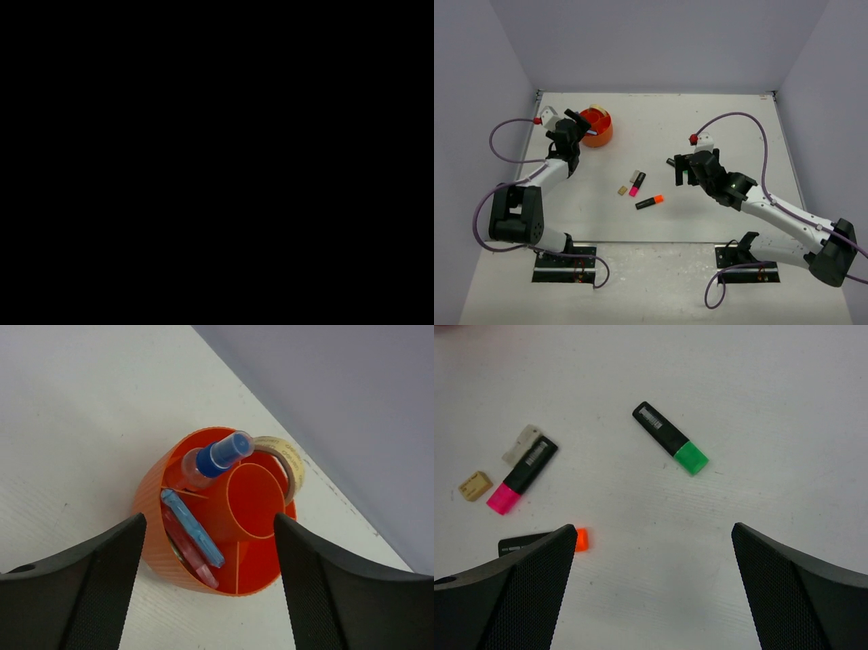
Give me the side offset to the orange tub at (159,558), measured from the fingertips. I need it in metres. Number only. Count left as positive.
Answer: 0.041
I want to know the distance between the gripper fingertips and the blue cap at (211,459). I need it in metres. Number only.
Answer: 0.052
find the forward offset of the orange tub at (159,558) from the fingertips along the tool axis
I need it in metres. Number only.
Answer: 0.020
